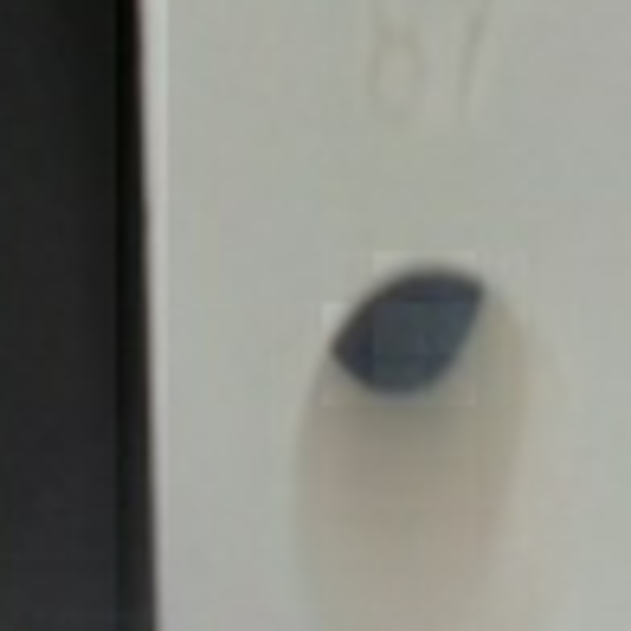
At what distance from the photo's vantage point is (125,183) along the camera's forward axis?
0.422ft

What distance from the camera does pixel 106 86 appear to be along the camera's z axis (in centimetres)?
12.6

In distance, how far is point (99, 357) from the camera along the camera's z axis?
0.13 metres

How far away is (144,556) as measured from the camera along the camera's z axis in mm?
139

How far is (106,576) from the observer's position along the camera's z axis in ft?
0.46

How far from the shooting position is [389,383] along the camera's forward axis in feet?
0.43

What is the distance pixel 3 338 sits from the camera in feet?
0.44

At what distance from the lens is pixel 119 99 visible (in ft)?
0.42

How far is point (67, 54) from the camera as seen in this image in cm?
12.6
